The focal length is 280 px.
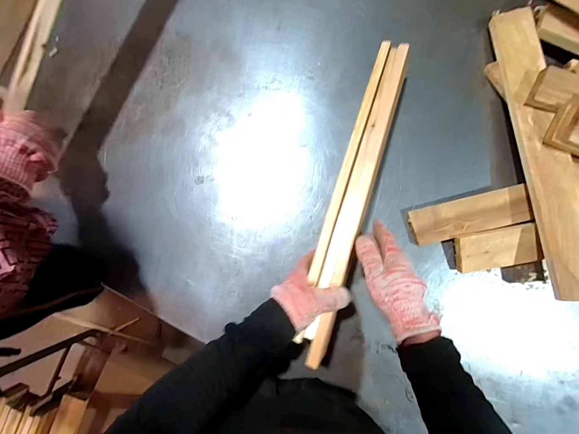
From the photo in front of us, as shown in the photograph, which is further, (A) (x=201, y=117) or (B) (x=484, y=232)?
(A) (x=201, y=117)

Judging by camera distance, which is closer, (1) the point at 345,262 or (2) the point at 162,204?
(1) the point at 345,262

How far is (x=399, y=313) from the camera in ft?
1.101

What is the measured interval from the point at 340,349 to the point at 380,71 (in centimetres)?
45.7

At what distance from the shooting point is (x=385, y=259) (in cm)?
37.8

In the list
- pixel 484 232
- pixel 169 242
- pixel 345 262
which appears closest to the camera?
pixel 345 262

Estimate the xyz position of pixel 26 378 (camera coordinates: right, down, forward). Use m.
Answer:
(-0.917, 0.565, 0.991)

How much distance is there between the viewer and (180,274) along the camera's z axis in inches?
19.80

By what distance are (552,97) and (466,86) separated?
12.4 cm

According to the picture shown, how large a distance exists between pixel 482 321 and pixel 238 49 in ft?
2.104

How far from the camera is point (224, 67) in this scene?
530mm

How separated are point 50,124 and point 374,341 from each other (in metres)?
0.705

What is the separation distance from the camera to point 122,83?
1.813ft

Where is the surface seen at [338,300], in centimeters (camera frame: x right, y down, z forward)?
(6.4, 10.9, 36.9)

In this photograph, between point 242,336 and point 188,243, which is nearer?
point 242,336

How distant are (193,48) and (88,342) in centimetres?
128.2

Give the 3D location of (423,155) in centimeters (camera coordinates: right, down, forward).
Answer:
(23.6, -10.9, 50.0)

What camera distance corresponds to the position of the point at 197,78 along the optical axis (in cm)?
53.2

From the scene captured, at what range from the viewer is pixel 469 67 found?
50.6cm

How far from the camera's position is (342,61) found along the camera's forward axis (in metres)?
0.516

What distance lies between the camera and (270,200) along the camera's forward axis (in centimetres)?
51.5

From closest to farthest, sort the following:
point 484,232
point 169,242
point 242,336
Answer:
point 242,336, point 484,232, point 169,242

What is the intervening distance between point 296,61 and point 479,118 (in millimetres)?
342
